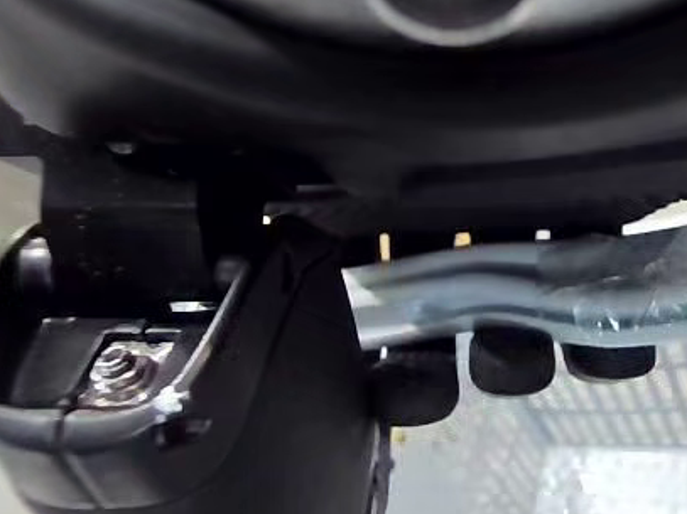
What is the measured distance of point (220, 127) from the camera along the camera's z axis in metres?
0.057

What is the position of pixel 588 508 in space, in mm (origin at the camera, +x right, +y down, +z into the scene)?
(185, 192, 358)

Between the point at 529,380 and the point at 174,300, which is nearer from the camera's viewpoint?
the point at 174,300

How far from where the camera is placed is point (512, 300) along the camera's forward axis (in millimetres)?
86

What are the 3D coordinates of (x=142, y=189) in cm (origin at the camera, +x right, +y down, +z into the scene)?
(-2.2, -0.7, 6.1)

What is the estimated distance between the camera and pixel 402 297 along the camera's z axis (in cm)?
9.3

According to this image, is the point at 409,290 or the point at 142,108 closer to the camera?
the point at 142,108

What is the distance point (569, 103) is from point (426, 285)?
4.7 centimetres

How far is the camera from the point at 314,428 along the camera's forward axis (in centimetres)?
7.3

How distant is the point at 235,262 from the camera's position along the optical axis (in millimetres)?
63

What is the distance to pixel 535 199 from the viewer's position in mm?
64

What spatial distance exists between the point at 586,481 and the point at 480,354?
1.140 ft

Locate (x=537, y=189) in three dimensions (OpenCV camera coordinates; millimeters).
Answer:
(24, -8, 62)

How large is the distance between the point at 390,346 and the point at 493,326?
0.066 feet

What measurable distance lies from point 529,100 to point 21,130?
60 millimetres

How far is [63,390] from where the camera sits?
0.188 feet

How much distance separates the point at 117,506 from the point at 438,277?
58 millimetres

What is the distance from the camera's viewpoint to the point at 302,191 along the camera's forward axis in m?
0.068

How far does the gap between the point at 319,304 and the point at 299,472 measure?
2.4 centimetres

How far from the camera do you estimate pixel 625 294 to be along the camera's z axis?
0.079 meters

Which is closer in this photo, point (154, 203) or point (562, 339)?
point (154, 203)
